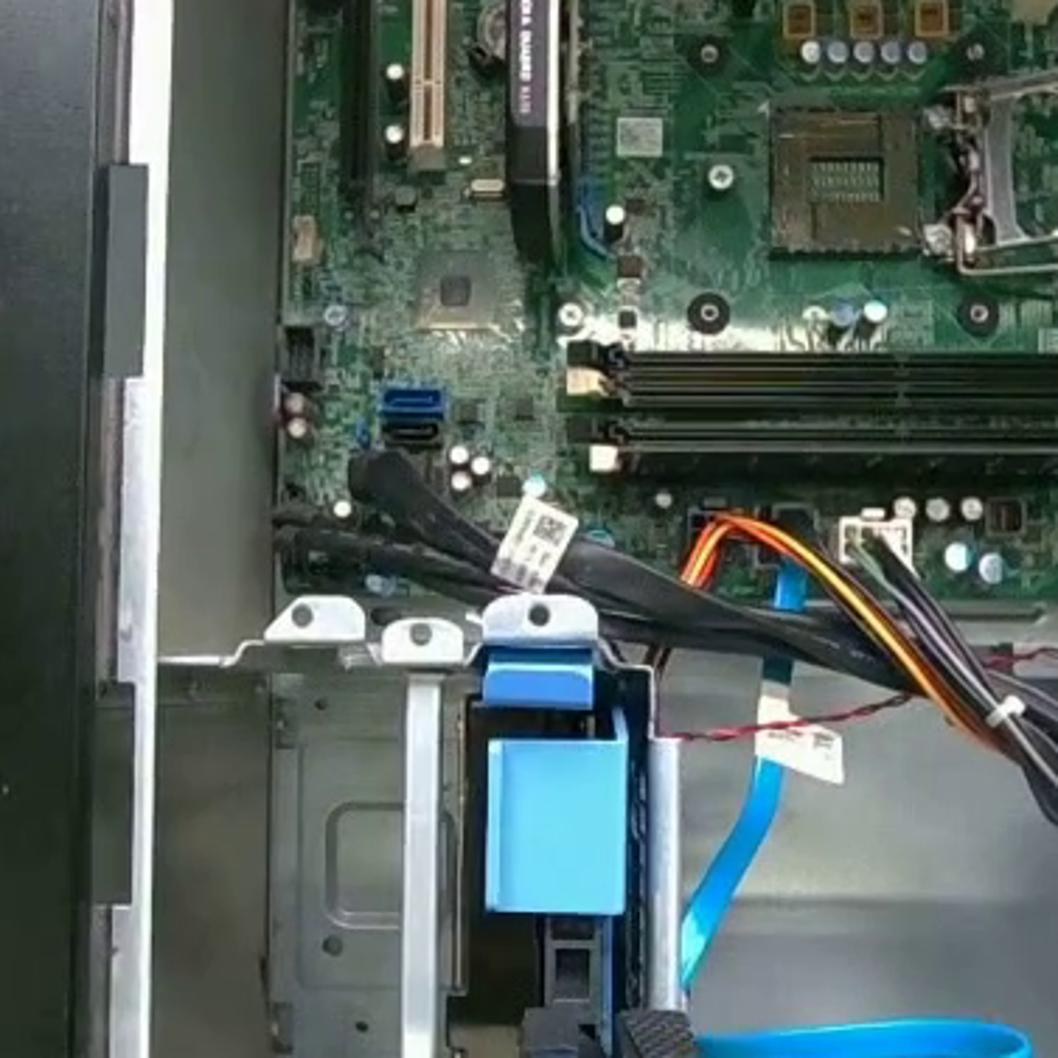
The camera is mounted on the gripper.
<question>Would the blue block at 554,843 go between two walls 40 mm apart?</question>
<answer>yes</answer>
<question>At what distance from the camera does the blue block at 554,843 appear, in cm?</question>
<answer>16.7</answer>
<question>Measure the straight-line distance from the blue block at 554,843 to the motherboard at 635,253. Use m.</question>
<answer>0.203</answer>
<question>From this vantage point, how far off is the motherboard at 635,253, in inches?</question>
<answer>12.3</answer>
